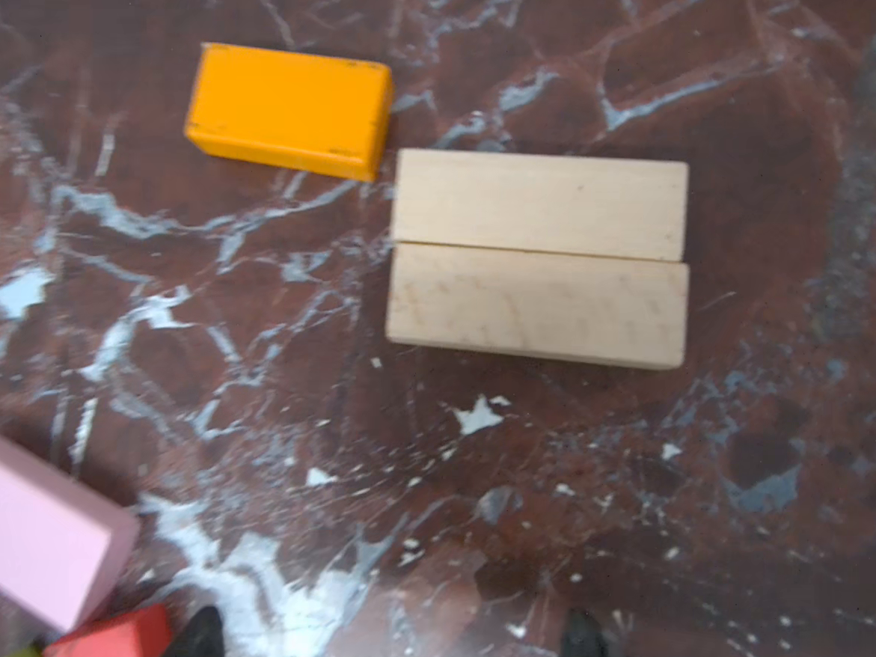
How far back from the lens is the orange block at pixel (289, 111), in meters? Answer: Around 0.149 m.
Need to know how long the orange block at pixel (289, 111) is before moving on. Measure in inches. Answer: I'd guess 2.4 in.
